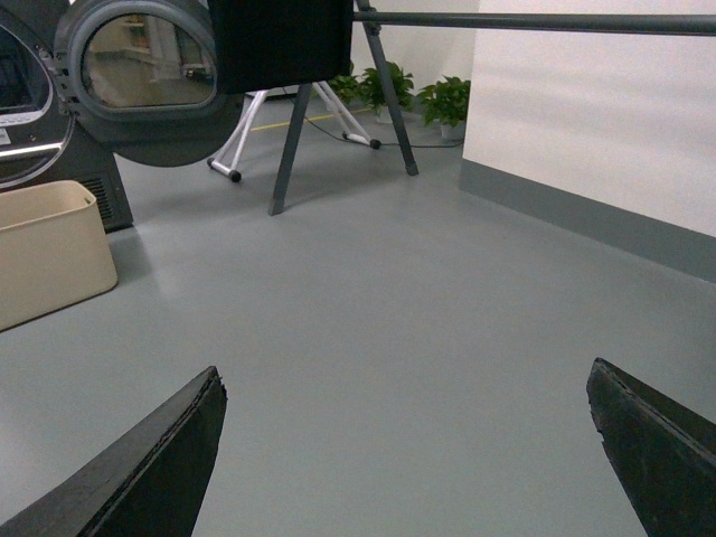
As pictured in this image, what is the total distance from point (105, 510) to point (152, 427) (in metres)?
0.017

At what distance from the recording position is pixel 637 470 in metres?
0.084

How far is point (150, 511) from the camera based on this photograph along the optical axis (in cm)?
7.2

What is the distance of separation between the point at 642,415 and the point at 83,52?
4.621 ft

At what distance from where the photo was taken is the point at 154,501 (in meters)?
0.072

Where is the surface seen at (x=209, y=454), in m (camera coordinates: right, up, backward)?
(-0.031, -0.037, -0.091)

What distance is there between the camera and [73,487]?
67mm

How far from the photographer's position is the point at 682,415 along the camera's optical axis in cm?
7.7

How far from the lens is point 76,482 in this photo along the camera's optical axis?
65 mm

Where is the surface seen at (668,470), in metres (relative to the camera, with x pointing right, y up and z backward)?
(0.054, -0.034, -0.076)

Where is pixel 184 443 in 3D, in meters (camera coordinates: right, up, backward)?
(-0.032, -0.031, -0.080)

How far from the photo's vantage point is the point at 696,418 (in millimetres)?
76

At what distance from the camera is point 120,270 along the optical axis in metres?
1.208

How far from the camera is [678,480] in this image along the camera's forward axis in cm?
7.4
